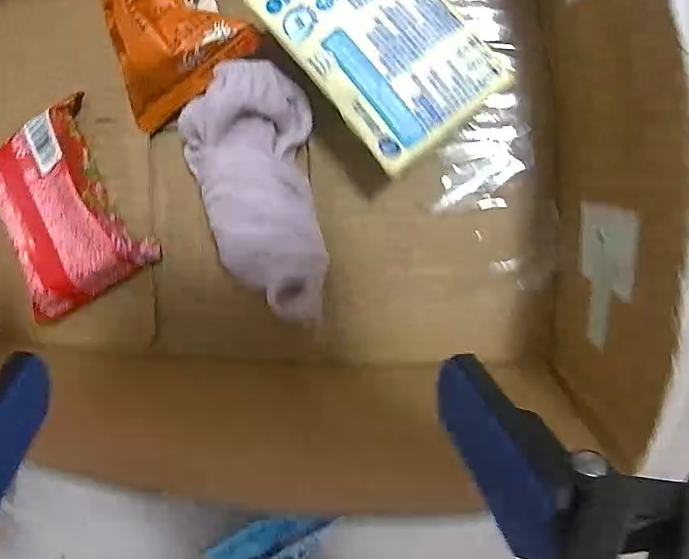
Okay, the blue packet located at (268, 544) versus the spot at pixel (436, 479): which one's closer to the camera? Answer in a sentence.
I'd say the spot at pixel (436, 479).
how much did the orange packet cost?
can't tell from the photo
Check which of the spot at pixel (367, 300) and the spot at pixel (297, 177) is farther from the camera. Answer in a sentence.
It would be the spot at pixel (367, 300).
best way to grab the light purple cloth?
pinch it around the middle
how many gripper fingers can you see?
two
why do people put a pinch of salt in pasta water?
to season the pasta
